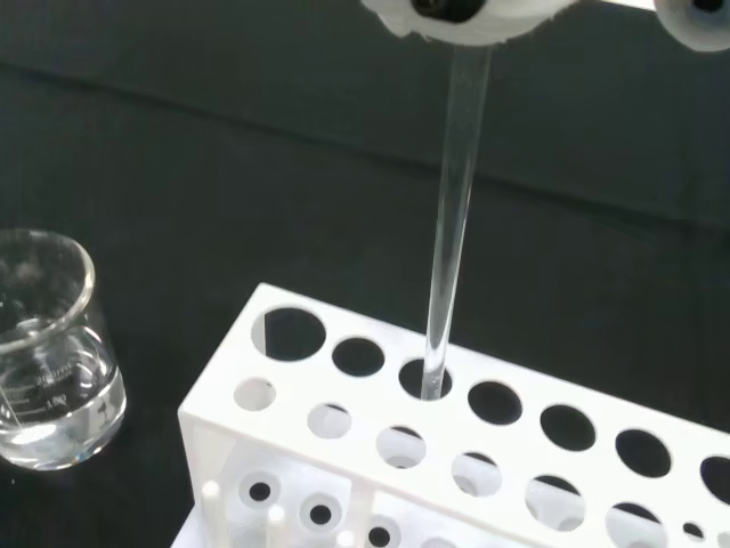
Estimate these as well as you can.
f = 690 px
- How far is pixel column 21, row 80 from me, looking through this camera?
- 21.5in
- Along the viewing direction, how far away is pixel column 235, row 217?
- 18.2in
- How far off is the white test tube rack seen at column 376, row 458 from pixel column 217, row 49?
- 18.0in
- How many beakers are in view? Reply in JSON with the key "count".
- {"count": 1}
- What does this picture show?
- A clear glass rod or tube hangs down from the top of the view to a hole in a white test tube rack, with a glass beaker of clear liquid to the left.
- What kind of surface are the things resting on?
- They are on a black surface.
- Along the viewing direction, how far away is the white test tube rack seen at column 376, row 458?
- 10.0in
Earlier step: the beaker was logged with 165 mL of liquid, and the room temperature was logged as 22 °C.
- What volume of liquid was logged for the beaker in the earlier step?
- The logged volume was 165 mL.
